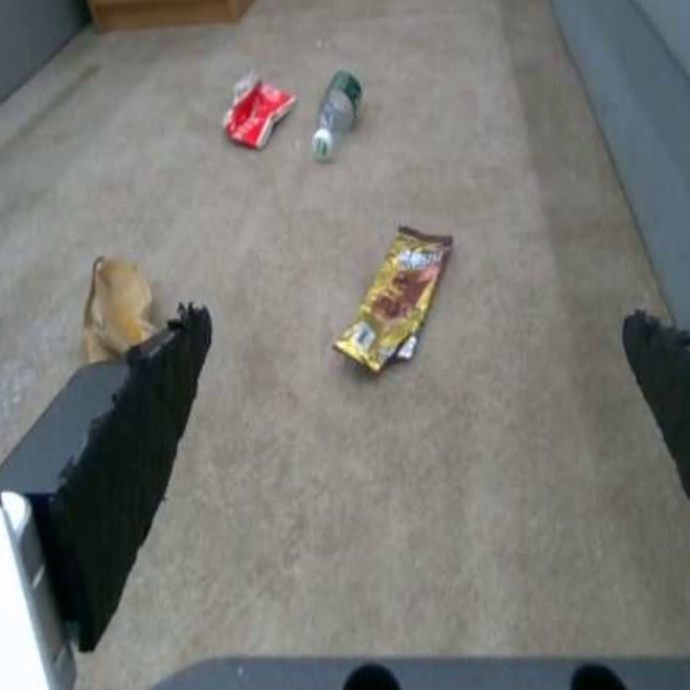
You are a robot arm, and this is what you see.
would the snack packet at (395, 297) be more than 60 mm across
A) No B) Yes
B) Yes

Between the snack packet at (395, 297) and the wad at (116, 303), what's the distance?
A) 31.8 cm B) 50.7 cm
A) 31.8 cm

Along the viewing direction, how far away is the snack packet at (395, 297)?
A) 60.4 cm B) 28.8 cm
A) 60.4 cm

